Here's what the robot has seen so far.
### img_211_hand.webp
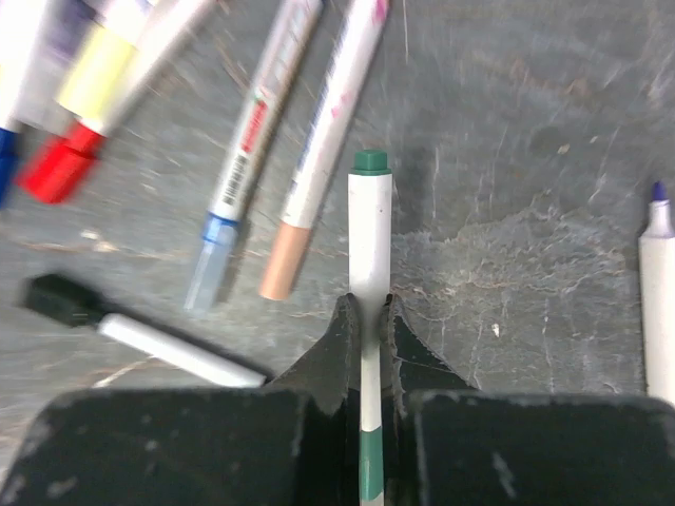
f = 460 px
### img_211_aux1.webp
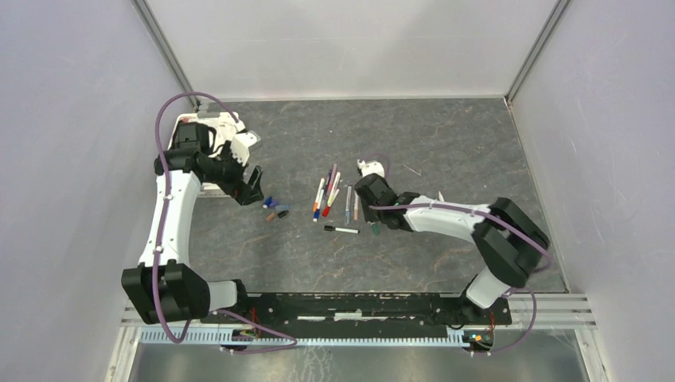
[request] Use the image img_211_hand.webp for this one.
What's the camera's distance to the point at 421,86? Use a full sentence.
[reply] Looking through the camera, the point at 421,86 is about 16.8 cm away.
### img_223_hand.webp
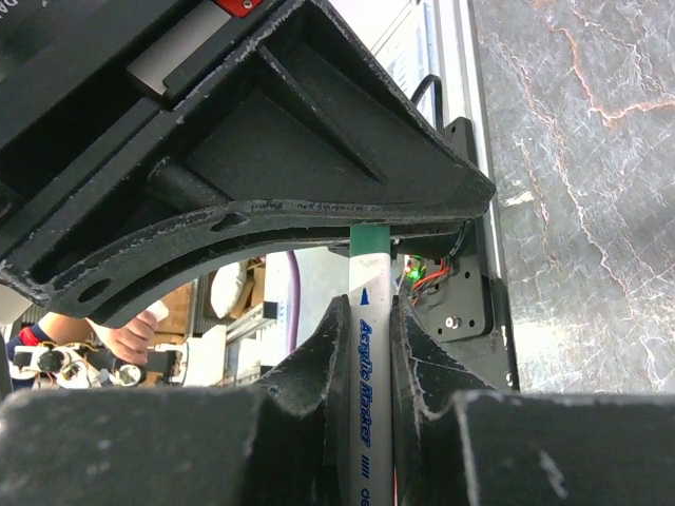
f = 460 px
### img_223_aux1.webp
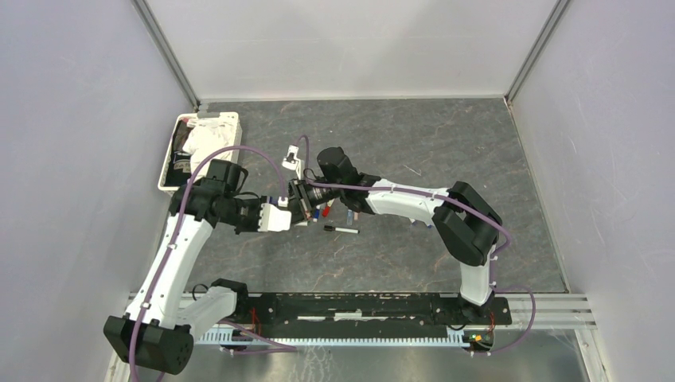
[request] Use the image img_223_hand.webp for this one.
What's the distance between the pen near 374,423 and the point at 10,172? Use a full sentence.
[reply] The pen near 374,423 and the point at 10,172 are 9.7 cm apart.
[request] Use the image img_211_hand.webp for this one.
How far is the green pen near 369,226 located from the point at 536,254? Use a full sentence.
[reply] The green pen near 369,226 and the point at 536,254 sit about 7.8 cm from each other.
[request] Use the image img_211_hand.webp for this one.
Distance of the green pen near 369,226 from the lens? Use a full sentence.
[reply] As far as I can tell, the green pen near 369,226 is 13.5 cm from the camera.
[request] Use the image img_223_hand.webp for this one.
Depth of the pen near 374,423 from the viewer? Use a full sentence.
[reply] In camera coordinates, the pen near 374,423 has a depth of 11.2 cm.
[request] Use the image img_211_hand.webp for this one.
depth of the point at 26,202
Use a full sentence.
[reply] The point at 26,202 appears at a camera distance of 19.4 cm.
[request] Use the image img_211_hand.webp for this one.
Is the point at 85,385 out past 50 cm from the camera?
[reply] No.
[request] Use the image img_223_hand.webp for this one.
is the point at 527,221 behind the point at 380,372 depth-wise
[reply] Yes.
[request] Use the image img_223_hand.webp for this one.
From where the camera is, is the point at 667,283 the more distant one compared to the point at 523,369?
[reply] No.
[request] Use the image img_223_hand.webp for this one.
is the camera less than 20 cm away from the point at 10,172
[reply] Yes.
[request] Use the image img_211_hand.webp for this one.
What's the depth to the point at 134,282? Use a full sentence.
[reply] The camera is separated from the point at 134,282 by 19.4 cm.
